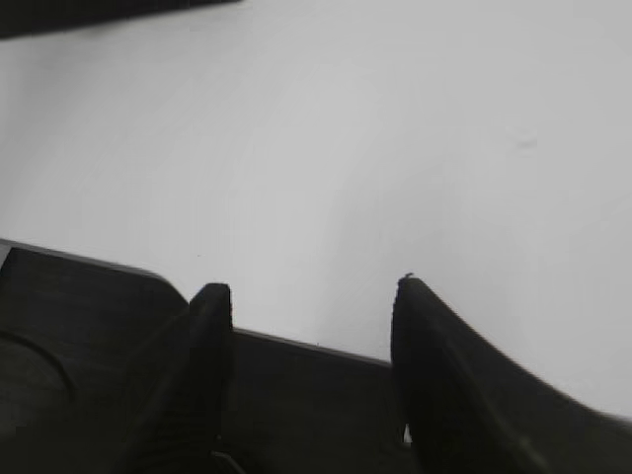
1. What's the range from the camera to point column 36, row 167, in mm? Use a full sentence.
Point column 36, row 167 has a depth from the camera of 379 mm.
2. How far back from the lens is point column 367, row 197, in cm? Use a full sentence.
In camera coordinates, point column 367, row 197 has a depth of 36 cm.
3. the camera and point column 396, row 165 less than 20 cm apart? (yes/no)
no
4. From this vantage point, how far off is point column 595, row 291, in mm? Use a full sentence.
The estimated depth of point column 595, row 291 from the camera is 321 mm.
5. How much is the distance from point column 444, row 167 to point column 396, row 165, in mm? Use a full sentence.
The estimated distance from point column 396, row 165 to point column 444, row 167 is 36 mm.
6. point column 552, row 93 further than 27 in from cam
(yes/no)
no
